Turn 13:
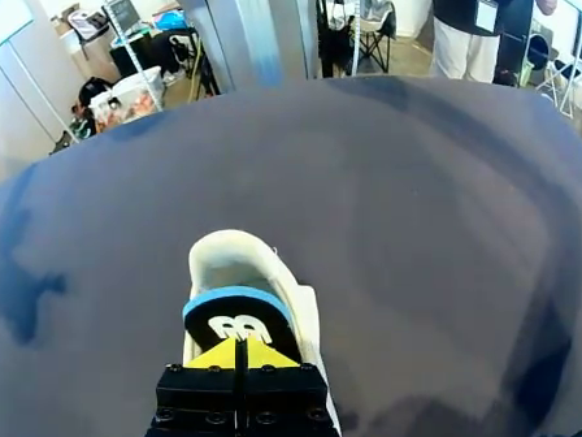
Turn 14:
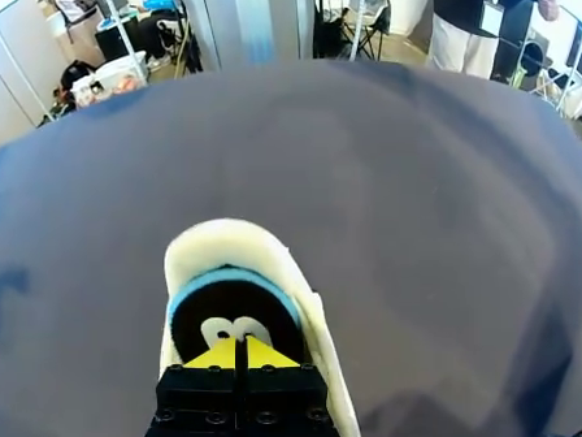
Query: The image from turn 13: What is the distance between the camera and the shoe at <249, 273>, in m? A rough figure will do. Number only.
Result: 0.14
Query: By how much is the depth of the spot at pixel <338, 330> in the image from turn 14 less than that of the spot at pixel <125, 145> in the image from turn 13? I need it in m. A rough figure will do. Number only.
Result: 0.22
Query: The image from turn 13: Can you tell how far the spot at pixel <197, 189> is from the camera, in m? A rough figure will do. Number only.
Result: 0.32
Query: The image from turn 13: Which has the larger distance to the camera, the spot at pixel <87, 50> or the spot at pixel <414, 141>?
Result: spot at pixel <87, 50>
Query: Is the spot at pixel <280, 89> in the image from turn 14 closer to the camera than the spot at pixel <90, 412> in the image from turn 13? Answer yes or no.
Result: no
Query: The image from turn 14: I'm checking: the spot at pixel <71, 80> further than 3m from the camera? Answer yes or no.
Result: no
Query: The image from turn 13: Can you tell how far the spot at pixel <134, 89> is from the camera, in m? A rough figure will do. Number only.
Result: 1.75
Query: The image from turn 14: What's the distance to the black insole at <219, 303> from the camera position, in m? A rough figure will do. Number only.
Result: 0.10
